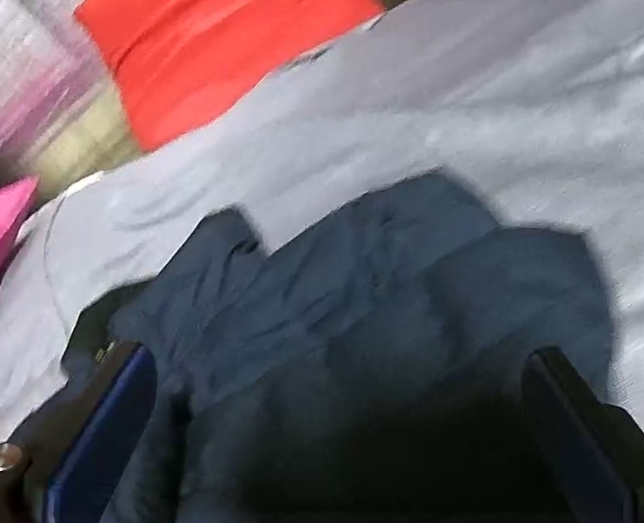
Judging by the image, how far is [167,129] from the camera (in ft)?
2.294

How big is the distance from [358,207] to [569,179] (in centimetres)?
11.6

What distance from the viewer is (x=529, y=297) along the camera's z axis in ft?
0.618

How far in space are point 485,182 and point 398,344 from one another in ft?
0.439

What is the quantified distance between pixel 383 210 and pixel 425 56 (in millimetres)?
238

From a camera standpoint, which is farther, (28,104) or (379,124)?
(28,104)

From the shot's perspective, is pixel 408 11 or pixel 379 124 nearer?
pixel 379 124

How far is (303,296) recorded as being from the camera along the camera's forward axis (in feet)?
0.895

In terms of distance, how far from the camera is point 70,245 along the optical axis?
0.583m

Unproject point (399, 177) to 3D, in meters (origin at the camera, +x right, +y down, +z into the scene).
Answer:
(0.051, -0.055, 0.347)

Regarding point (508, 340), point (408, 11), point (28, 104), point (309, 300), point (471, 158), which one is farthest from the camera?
point (28, 104)

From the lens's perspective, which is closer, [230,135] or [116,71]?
[230,135]

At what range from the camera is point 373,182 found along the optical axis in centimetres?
36.1

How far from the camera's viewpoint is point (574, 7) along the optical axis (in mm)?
356

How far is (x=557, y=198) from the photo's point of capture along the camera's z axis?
0.857ft

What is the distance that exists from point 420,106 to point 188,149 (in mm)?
325

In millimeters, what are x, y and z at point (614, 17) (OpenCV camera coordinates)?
(215, -172, 318)

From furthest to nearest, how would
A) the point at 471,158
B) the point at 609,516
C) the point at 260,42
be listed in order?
the point at 260,42
the point at 471,158
the point at 609,516

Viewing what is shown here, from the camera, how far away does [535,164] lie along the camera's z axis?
11.14 inches

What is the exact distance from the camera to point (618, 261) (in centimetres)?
21.9

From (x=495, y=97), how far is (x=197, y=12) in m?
0.499

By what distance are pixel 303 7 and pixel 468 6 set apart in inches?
9.93

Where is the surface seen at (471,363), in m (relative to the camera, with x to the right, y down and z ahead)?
(0.054, 0.038, 0.188)
